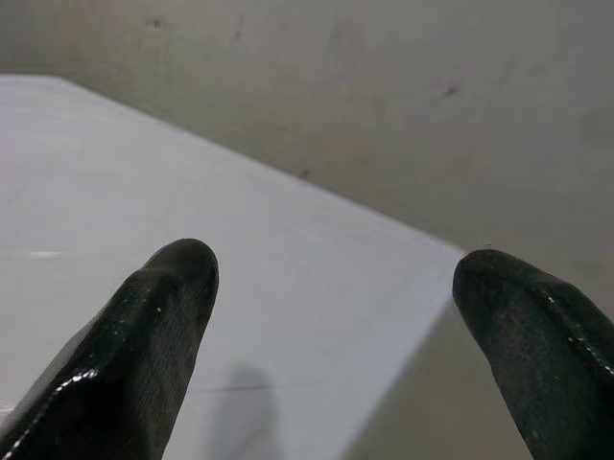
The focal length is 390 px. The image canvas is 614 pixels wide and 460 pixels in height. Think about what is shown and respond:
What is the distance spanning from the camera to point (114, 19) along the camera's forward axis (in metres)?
0.805

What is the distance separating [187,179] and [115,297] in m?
0.341

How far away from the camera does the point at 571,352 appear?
0.063 metres

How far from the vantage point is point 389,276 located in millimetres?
296

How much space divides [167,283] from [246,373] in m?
0.140

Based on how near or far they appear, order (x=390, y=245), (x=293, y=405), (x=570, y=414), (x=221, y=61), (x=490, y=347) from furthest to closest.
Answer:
(x=221, y=61)
(x=390, y=245)
(x=293, y=405)
(x=490, y=347)
(x=570, y=414)

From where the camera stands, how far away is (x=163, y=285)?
72mm

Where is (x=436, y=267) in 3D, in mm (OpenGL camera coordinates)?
(102, -33, -315)

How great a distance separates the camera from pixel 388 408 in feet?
0.672

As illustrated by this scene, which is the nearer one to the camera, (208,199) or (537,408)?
(537,408)

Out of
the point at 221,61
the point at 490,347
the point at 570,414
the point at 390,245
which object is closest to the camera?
the point at 570,414

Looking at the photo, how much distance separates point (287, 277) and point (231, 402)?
0.357 feet

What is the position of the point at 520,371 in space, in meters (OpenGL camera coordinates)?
(0.041, -0.029, -0.076)

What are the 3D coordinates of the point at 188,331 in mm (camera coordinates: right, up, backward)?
(-25, -22, -80)

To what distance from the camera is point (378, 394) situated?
203mm

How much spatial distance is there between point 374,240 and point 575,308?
0.270m

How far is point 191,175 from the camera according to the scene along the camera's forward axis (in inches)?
15.80

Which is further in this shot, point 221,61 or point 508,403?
point 221,61

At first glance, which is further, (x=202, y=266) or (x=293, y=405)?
(x=293, y=405)

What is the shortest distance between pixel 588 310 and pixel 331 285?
215 mm

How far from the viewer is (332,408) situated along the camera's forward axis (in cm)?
18.9

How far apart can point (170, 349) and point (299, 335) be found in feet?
0.541

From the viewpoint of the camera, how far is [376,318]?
25.3cm
